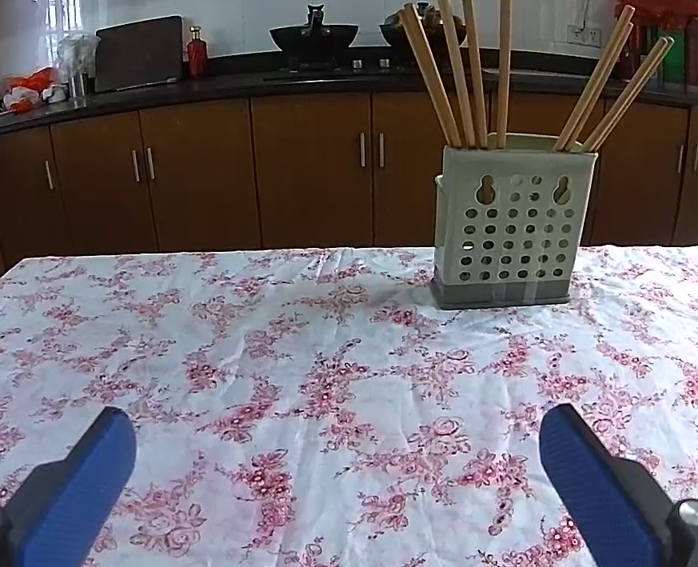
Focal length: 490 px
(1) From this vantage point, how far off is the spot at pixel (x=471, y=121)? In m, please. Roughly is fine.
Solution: ~0.34 metres.
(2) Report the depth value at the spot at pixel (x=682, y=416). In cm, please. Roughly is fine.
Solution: ~28 centimetres.
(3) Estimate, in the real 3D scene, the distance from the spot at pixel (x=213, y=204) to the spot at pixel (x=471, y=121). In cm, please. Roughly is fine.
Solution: ~136 centimetres.
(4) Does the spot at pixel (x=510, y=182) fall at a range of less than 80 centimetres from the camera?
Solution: Yes.
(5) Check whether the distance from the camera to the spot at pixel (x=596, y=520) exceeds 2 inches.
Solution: Yes.
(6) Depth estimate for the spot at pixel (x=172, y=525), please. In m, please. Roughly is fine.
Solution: ~0.22 metres.
